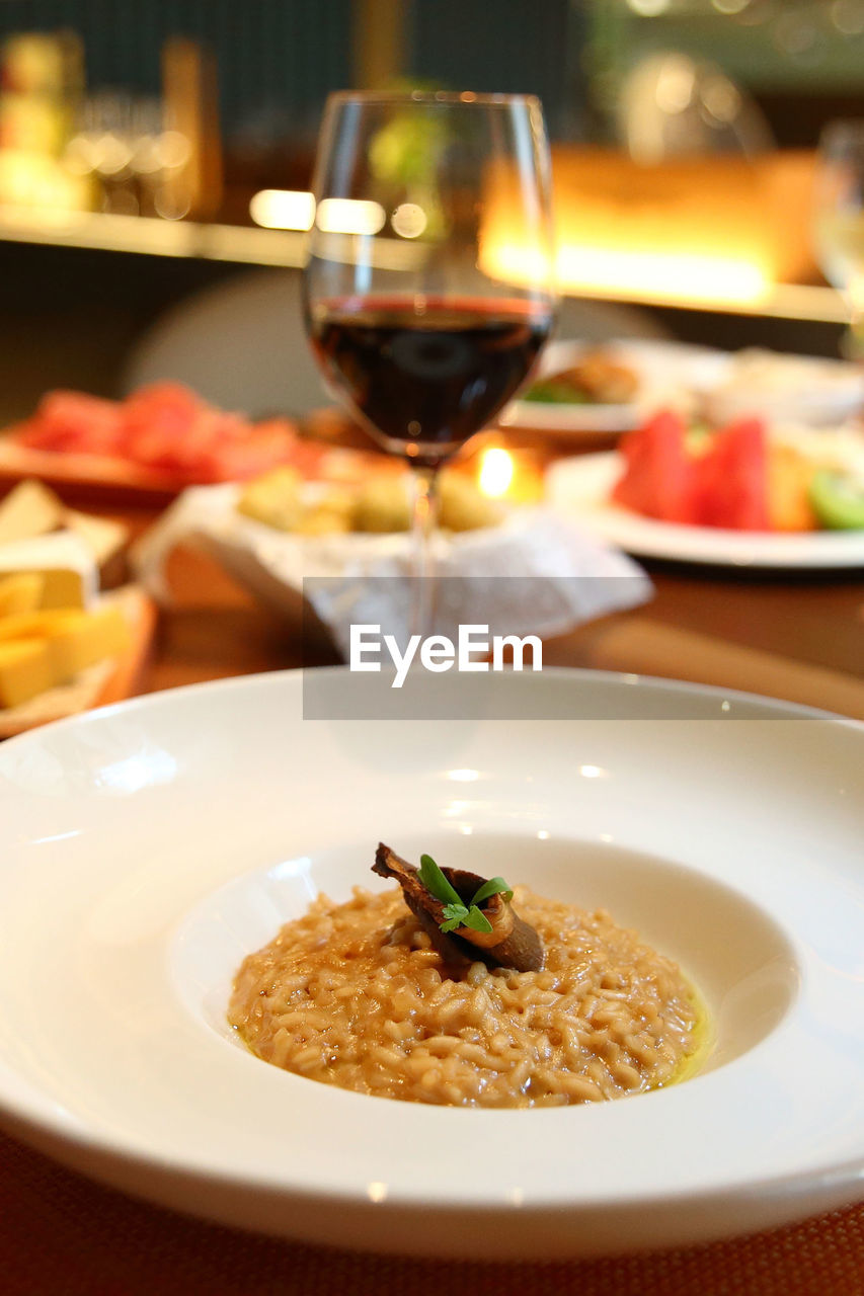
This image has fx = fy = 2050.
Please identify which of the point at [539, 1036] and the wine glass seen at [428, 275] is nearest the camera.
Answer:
point at [539, 1036]
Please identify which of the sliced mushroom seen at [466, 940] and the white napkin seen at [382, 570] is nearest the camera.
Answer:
sliced mushroom
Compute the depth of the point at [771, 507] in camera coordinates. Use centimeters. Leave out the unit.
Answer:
95.2
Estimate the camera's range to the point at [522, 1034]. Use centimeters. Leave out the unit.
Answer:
56.9
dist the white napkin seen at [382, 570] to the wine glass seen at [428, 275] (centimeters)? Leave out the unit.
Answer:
11.7
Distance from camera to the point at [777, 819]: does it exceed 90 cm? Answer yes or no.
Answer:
No
